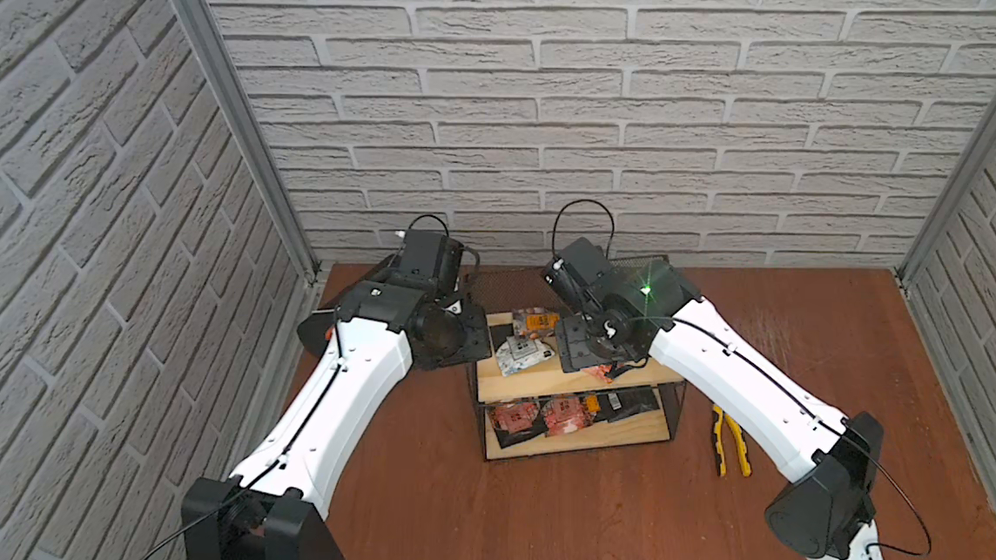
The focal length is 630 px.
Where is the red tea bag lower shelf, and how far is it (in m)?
(512, 417), 0.993 m
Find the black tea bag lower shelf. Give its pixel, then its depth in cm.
(616, 403), 100.9 cm
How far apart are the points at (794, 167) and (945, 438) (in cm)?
50.9
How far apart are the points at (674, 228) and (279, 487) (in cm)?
89.5
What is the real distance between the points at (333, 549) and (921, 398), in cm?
95.5
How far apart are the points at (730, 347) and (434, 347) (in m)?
0.319
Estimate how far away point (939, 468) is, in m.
0.972
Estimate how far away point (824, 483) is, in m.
0.511
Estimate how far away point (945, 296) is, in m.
1.171
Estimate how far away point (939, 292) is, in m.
1.186
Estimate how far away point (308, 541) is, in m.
0.437
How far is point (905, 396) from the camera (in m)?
1.054
